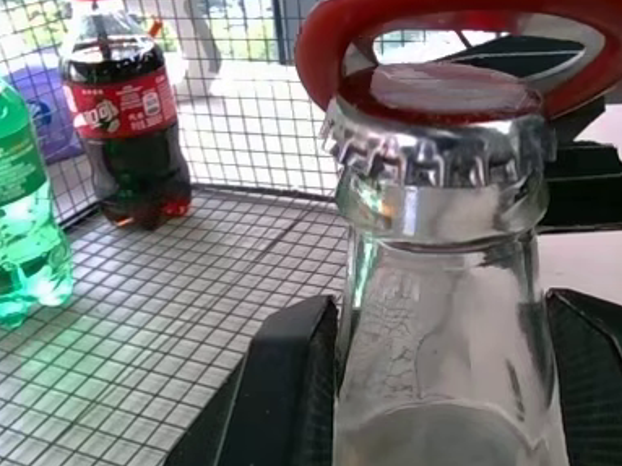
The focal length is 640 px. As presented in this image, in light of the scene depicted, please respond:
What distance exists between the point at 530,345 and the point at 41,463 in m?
0.231

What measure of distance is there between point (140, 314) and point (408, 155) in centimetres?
28.9

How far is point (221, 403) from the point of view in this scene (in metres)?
0.078

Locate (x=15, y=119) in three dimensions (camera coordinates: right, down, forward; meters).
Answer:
(-0.135, -0.052, 0.314)

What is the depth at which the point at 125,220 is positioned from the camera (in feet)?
1.410

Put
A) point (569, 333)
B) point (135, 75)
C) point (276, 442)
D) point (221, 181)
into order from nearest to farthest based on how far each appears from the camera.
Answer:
point (276, 442) < point (569, 333) < point (135, 75) < point (221, 181)

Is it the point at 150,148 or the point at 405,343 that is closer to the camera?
the point at 405,343

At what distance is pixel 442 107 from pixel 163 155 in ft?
1.150

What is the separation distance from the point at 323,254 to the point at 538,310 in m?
0.287

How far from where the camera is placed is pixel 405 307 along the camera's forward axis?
0.307 ft

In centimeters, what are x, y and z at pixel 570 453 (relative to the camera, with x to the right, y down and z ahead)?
(4.1, 3.5, 9.7)

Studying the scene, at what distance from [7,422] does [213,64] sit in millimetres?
445

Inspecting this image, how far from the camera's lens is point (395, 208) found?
8.5 centimetres

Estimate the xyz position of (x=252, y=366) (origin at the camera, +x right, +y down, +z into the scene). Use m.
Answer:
(-0.008, 0.017, 0.084)

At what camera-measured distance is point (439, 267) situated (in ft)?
0.291

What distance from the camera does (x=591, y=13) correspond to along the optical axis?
6.5 cm

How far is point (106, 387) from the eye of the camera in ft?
0.975

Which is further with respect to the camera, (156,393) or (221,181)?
(221,181)

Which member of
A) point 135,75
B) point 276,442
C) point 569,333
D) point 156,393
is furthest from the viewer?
point 135,75

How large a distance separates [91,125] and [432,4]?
0.358m

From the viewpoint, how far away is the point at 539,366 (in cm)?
9.5

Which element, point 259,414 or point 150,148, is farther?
point 150,148

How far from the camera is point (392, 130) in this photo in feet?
0.264
